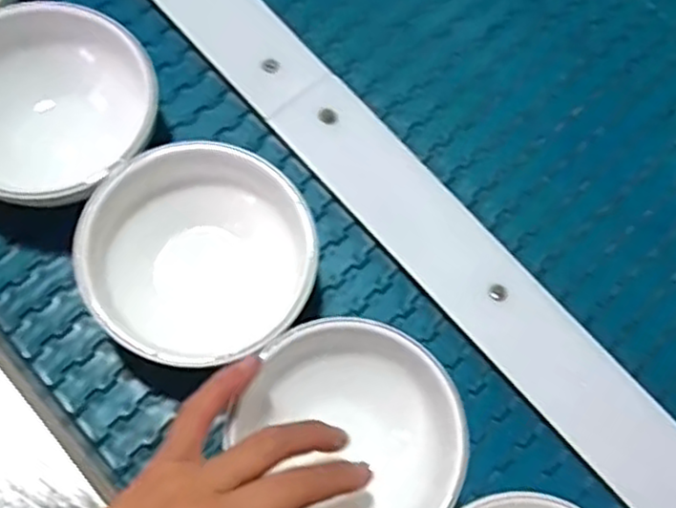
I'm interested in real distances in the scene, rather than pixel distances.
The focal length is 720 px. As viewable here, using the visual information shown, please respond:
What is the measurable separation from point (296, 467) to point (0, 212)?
228 mm

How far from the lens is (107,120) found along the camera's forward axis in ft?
1.34

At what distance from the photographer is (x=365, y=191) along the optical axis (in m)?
0.44

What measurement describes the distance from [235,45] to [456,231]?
184 millimetres

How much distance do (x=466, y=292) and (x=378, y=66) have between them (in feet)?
0.52

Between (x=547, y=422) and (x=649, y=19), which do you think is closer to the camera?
(x=547, y=422)

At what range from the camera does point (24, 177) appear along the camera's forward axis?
401mm

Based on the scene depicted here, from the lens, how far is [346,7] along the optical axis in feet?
1.58

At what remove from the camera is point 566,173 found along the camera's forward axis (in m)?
0.46

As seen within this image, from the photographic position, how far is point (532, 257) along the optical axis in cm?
43.9

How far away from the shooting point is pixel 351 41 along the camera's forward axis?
0.47 metres

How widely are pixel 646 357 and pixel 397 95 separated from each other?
0.725 feet

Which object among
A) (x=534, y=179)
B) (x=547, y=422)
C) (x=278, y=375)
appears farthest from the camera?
(x=534, y=179)

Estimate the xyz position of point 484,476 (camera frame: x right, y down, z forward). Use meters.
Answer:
(0.080, 0.122, 0.391)

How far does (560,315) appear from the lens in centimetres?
42.5

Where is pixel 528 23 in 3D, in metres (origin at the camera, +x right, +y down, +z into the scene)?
(0.130, -0.157, 0.488)

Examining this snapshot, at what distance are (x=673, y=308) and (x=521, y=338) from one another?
9.9cm

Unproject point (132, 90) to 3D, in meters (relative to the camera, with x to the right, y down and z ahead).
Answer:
(-0.116, -0.093, 0.406)

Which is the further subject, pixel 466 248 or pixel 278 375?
pixel 466 248

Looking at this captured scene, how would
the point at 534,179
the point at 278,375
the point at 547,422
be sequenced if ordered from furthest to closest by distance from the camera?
the point at 534,179 > the point at 547,422 > the point at 278,375

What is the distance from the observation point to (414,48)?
474 mm

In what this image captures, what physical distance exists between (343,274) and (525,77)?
18.5 centimetres
